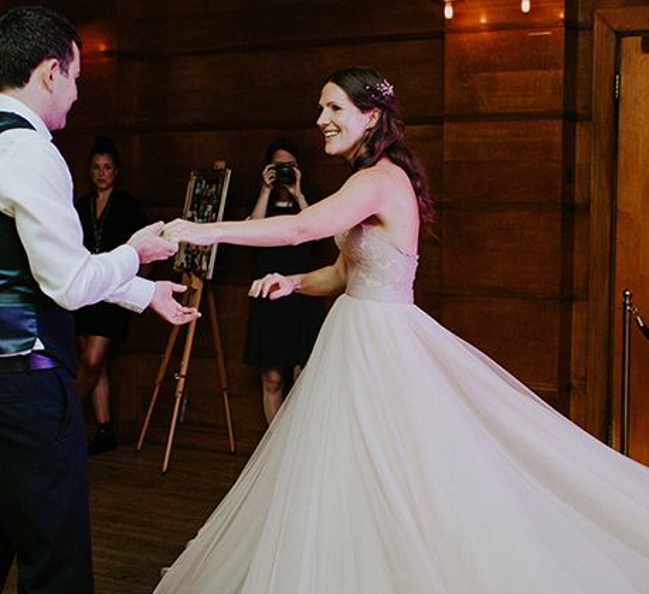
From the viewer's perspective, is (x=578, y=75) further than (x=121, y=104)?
No

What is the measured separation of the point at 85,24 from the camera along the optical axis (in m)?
8.05

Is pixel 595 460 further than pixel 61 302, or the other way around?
pixel 595 460

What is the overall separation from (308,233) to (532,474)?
0.90 metres

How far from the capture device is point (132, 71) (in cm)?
799

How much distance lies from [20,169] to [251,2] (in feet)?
16.0

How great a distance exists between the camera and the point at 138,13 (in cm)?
798

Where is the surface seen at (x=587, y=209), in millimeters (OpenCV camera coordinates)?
(1264, -423, 6400)

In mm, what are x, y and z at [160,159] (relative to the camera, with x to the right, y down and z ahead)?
(-956, -802, 7904)

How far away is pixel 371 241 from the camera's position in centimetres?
381

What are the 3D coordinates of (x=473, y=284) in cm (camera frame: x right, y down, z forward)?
(74, -6, 655)

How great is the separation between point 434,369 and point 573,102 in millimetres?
3036

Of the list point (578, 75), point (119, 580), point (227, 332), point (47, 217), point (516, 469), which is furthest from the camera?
point (227, 332)

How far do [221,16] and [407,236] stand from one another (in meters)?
4.15

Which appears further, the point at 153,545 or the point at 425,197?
the point at 153,545

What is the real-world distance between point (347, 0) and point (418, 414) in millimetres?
4036

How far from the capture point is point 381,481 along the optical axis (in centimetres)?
347

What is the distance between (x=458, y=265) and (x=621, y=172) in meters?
0.92

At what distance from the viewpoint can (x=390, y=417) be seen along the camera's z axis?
11.8ft

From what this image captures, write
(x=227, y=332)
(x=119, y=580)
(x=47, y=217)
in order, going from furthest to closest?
(x=227, y=332), (x=119, y=580), (x=47, y=217)

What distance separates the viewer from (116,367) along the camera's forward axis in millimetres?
7984

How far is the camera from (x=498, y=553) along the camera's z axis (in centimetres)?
336

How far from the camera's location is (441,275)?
22.2 feet
